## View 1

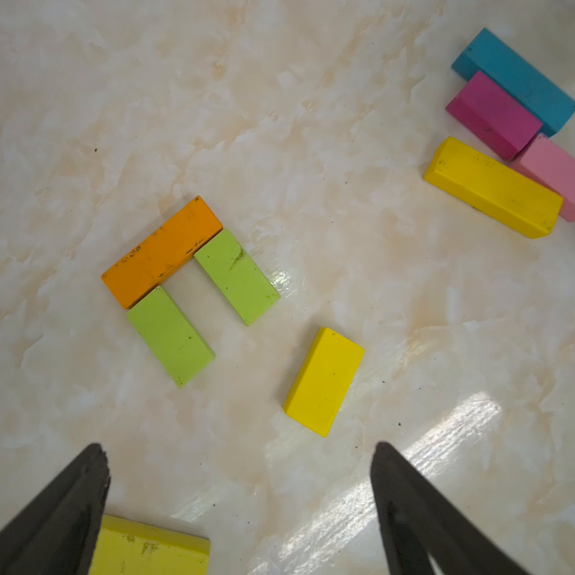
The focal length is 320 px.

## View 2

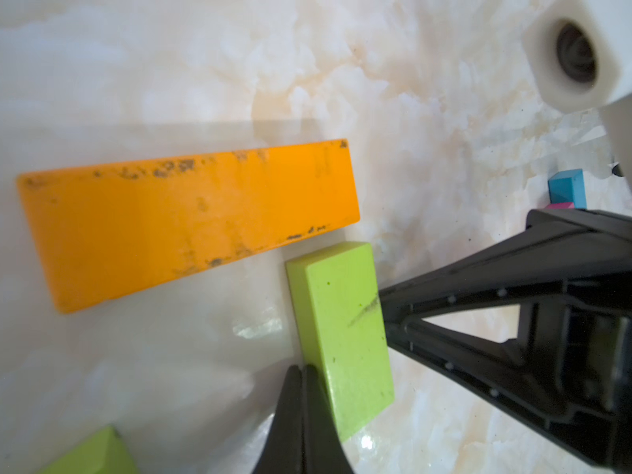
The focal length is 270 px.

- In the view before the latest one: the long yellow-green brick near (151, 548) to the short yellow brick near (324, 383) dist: 14.3 centimeters
